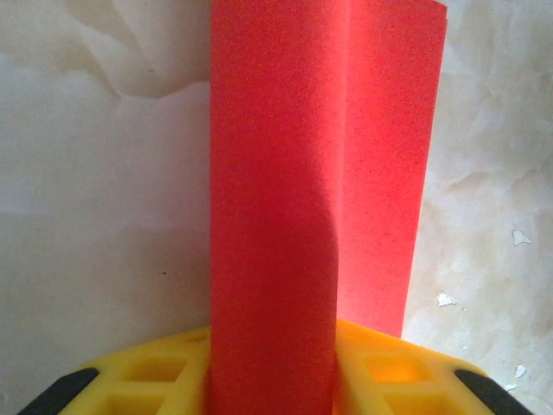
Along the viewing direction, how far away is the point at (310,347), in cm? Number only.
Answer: 6.4
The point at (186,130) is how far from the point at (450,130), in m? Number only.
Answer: 0.094
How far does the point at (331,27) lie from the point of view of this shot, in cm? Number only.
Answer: 5.7
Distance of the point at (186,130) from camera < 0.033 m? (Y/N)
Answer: N.
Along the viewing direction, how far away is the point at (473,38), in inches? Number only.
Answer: 4.7
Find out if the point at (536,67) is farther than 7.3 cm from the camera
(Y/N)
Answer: Y.
